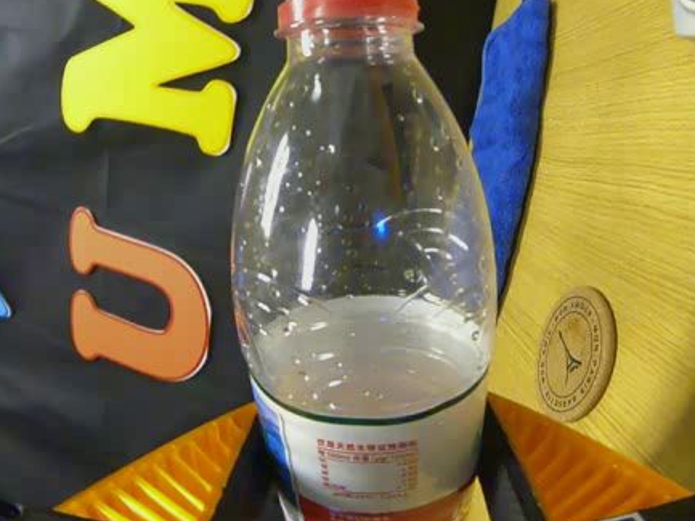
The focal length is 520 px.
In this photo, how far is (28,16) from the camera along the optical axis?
579 millimetres

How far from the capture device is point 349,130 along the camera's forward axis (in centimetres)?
8.6

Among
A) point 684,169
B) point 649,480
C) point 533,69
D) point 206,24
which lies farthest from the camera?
point 206,24

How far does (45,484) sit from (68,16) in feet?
2.950

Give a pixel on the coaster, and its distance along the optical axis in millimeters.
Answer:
(577, 353), 280 millimeters

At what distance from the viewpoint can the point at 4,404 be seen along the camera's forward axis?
85.6 centimetres

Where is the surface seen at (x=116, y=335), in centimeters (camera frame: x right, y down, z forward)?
(-37.5, 15.0, 76.2)

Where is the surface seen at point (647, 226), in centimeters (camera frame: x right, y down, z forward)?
(15.6, -1.5, 23.2)

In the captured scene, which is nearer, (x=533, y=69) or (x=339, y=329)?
(x=339, y=329)

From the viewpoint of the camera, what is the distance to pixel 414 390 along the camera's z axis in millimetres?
93

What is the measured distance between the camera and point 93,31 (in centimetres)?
57.7

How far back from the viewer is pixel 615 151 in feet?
0.889

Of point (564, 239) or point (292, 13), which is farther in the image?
point (564, 239)

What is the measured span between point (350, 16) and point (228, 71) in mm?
565

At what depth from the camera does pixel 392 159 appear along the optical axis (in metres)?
0.086

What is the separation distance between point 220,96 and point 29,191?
1.291 ft

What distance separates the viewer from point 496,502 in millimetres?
101

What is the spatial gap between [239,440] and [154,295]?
2.177ft
